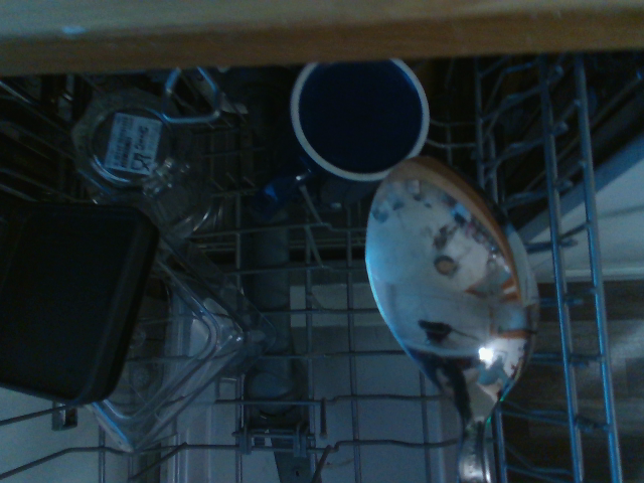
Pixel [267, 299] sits 44.2 cm from the camera.
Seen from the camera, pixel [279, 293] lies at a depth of 44.3 cm.
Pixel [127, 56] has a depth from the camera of 19.8 cm.
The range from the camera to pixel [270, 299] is 44.2 cm.
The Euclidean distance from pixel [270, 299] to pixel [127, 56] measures 26.6 cm.
